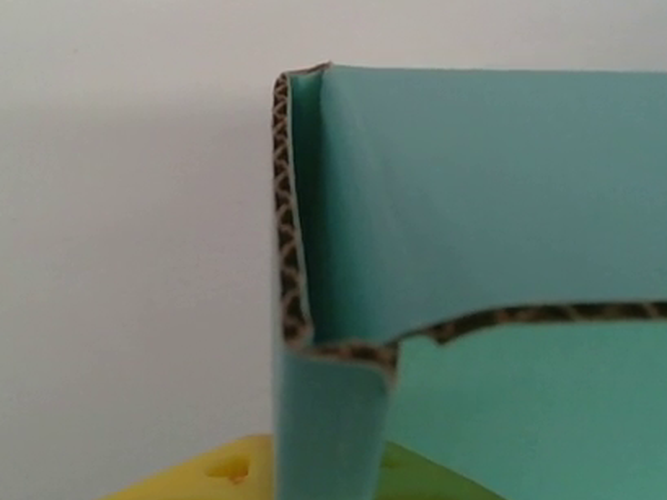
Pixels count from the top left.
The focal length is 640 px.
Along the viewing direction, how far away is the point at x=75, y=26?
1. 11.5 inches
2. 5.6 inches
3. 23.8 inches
1
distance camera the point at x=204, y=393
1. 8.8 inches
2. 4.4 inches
1
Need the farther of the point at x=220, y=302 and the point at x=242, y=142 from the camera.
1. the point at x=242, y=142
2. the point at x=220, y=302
1
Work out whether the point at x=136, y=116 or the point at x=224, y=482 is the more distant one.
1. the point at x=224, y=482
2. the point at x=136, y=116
2
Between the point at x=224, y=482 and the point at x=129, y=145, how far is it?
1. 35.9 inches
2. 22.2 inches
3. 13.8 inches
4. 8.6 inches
4
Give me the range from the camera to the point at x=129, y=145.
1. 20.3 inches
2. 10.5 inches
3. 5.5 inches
2
